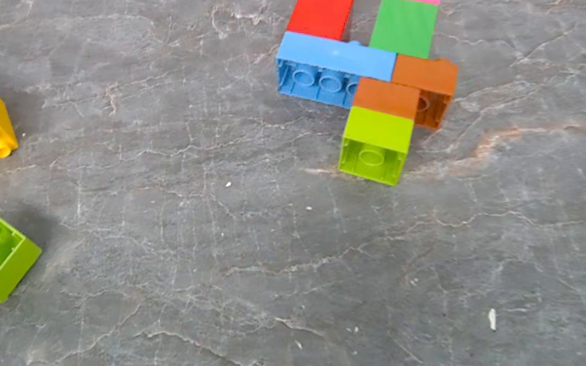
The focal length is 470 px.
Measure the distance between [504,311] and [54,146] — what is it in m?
0.261

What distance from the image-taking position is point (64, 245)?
0.250 metres

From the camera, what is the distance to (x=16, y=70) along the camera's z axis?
0.993 ft

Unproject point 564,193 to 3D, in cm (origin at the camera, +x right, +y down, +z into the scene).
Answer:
(13.8, 0.4, 26.2)

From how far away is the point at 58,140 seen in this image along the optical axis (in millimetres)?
278

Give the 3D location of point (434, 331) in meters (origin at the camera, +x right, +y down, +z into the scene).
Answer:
(0.064, 0.064, 0.232)

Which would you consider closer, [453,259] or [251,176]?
[453,259]

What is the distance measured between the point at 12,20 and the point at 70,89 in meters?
0.086

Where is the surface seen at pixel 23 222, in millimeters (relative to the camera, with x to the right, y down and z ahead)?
(-156, 21, 256)

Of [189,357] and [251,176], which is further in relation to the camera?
[251,176]

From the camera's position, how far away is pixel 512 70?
0.975 ft

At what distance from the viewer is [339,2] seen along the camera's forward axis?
280 millimetres

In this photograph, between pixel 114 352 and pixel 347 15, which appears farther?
pixel 347 15

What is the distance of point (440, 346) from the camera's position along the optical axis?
229 millimetres

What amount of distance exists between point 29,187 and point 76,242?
0.049 meters

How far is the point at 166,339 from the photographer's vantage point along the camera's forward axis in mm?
229

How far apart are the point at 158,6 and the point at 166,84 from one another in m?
0.068

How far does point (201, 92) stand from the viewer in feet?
0.959

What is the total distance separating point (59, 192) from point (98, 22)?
0.415ft

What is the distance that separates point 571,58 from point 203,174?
9.00 inches

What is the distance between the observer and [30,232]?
0.253m
